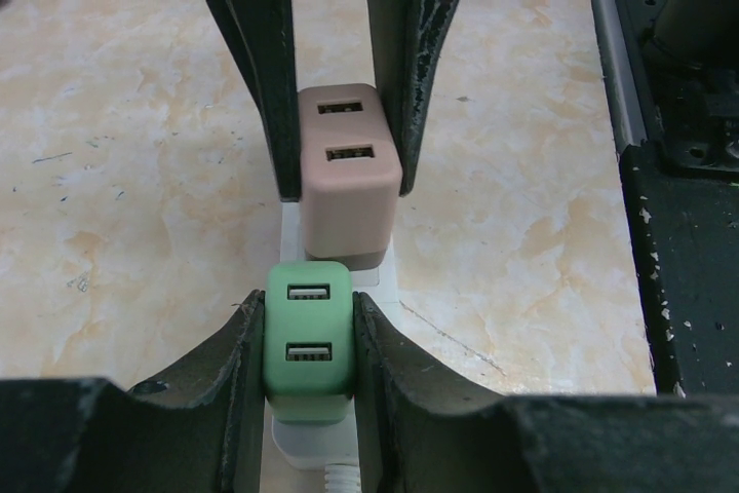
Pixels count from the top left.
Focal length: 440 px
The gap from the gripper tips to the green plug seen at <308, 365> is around 1.3 inches.
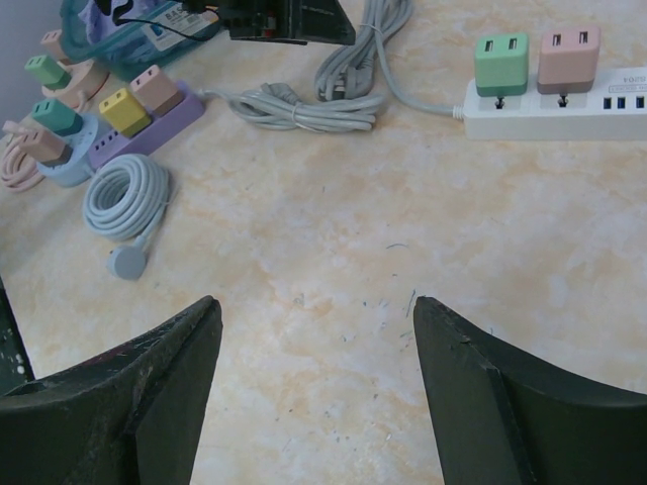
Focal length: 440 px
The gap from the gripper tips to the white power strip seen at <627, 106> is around 12.9 inches.
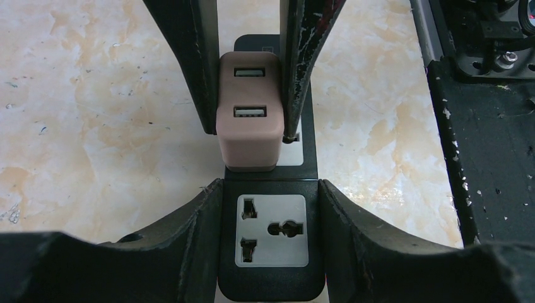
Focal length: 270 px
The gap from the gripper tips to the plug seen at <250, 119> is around 2.3 inches.
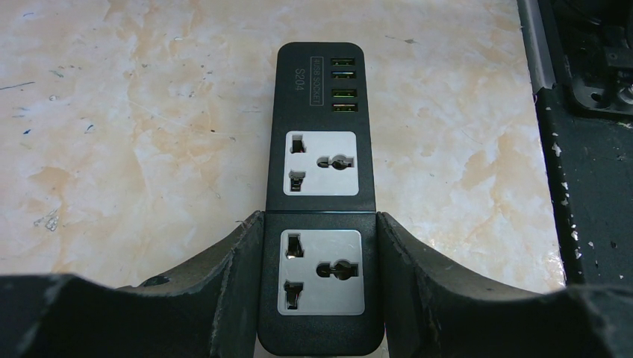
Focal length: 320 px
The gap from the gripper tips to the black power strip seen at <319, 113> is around 2.1 inches.
